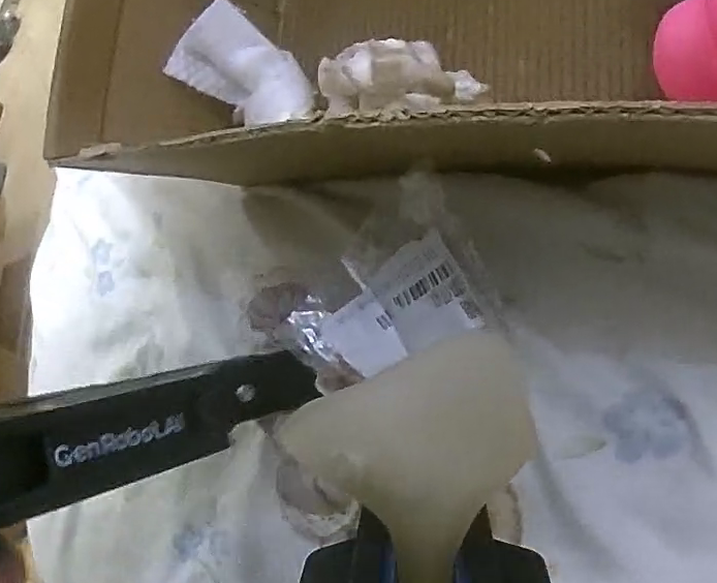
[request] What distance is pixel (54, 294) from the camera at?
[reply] 33.3 cm.
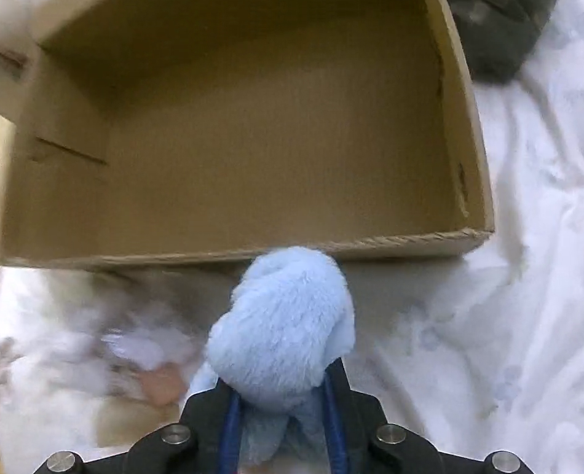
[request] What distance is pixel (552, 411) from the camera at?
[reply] 14.0 cm.
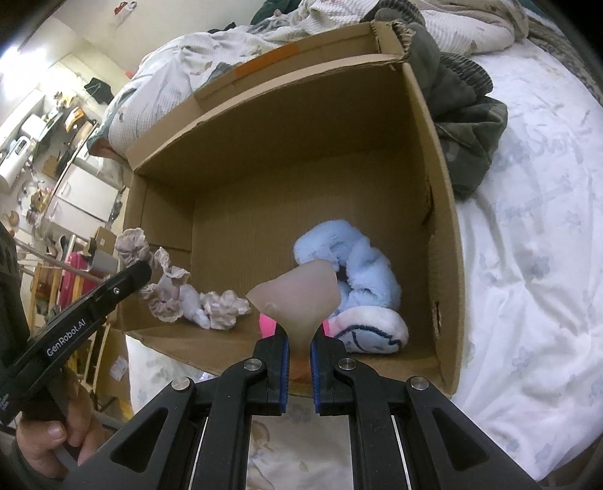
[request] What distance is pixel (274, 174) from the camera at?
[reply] 24.1 cm.
